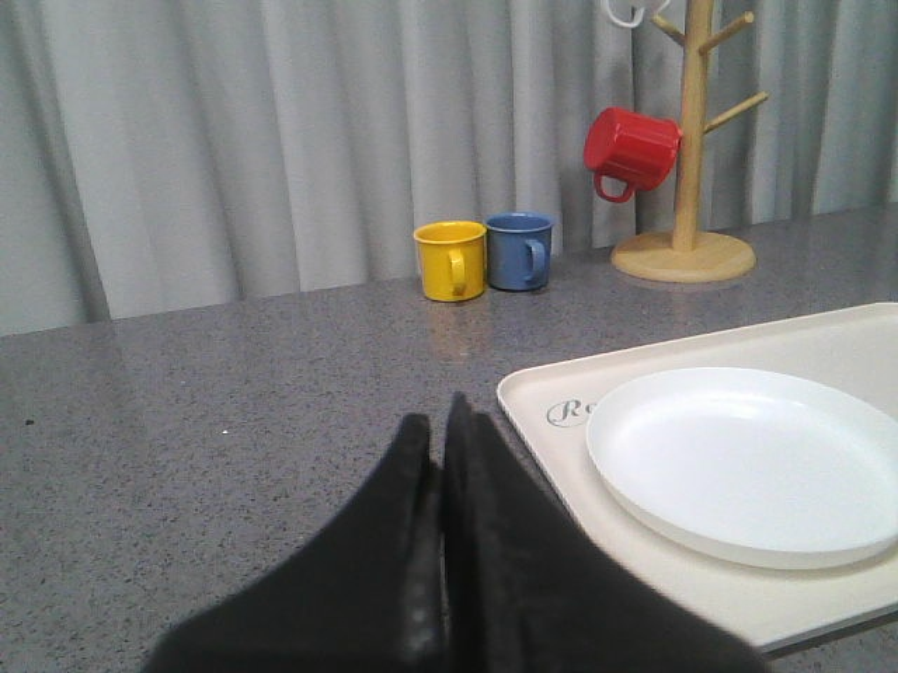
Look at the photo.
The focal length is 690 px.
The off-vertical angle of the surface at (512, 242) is 5 degrees.
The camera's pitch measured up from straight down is 66 degrees.
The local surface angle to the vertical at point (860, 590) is 88 degrees.
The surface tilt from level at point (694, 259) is 5 degrees.
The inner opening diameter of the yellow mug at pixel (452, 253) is 66 mm.
